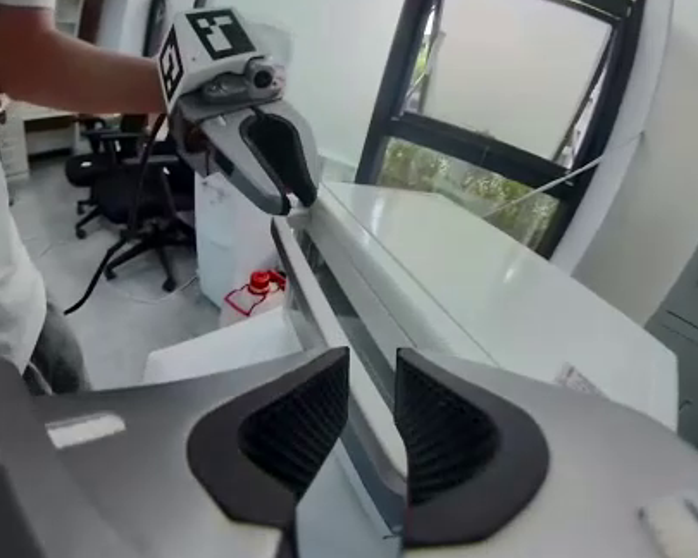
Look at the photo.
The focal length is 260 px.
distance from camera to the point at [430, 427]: 8.2 centimetres
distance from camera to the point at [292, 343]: 44.1 centimetres
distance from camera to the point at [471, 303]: 17.3 centimetres
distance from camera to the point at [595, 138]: 64.1 centimetres
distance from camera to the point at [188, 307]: 125.1 centimetres
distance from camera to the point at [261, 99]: 19.7 centimetres
